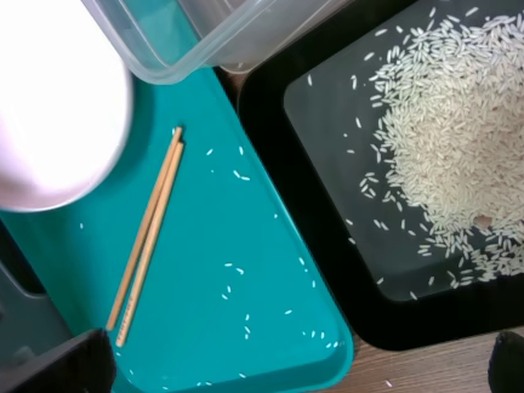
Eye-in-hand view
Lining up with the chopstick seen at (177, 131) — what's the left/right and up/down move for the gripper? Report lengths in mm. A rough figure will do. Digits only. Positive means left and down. 92, -1
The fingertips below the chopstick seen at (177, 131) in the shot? yes
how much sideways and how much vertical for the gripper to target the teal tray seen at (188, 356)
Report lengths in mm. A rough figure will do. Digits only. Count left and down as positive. 107, 212
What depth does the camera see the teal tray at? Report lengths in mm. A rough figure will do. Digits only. 372
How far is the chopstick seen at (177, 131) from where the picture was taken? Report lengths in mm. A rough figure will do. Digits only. 290
